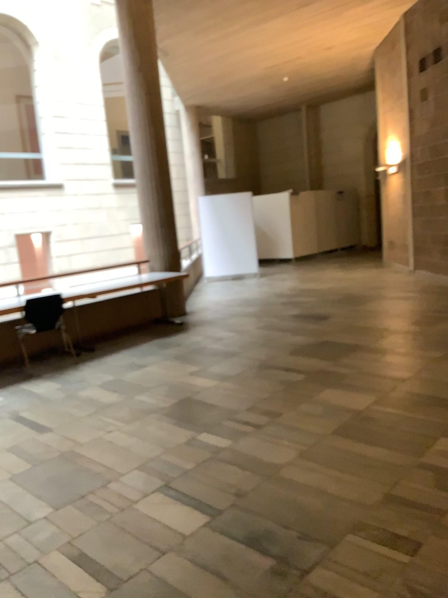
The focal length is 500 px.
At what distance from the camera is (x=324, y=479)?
9.05 feet

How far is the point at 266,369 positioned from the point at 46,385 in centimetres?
211

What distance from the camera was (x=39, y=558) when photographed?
232 centimetres

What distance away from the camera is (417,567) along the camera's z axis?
2.05 metres

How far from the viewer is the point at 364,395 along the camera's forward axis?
12.8 ft

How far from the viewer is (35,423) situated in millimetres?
3941

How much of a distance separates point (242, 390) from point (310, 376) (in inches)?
24.8

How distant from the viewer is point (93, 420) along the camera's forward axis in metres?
3.88

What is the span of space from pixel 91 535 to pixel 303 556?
3.39 feet

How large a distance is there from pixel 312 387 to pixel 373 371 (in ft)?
2.04

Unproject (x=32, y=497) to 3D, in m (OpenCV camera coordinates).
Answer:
(-1.09, 1.13, 2.85)

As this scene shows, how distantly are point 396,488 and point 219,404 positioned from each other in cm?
168

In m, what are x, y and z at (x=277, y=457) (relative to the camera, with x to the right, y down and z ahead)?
(0.32, 0.97, 3.05)

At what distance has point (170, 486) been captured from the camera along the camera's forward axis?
2.83 metres

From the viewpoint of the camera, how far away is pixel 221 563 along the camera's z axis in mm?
2168

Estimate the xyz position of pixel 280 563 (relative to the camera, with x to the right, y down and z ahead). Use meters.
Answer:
(0.23, 1.12, 2.13)

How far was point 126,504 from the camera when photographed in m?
2.68
